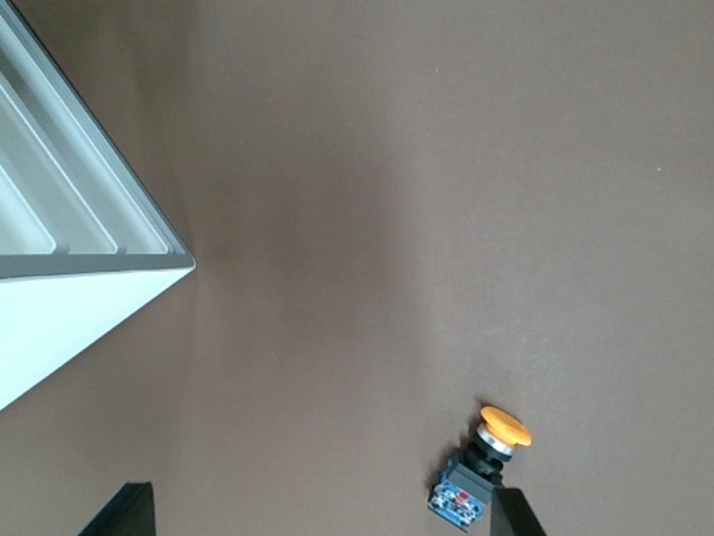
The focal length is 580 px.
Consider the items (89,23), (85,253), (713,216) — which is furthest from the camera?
(89,23)

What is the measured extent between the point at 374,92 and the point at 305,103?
51mm

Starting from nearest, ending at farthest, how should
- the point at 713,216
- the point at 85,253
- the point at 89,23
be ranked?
the point at 85,253 < the point at 713,216 < the point at 89,23

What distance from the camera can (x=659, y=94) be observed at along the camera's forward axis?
1.276ft

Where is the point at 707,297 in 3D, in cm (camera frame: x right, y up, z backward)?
(24.0, -2.0, -38.7)

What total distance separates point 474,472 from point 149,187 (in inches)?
12.26

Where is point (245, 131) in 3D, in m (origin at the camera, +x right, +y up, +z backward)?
(-0.081, 0.099, -0.424)

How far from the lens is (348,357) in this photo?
1.370 feet

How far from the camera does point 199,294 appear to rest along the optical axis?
430 mm

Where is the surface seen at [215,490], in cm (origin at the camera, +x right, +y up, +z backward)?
(-10.8, -17.0, -43.2)

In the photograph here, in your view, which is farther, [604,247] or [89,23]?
[89,23]

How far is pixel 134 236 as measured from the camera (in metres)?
0.36

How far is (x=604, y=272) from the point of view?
0.40 metres

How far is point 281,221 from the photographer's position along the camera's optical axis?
0.42 metres

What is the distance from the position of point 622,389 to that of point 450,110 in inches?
9.05

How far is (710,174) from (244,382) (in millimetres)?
359

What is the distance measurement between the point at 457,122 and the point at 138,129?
235mm

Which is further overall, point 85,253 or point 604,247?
point 604,247

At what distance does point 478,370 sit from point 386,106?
0.652 ft

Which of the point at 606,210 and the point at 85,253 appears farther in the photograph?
the point at 606,210

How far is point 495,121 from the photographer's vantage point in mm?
402

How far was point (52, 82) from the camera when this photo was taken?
0.39 metres

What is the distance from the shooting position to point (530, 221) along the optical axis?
400 millimetres
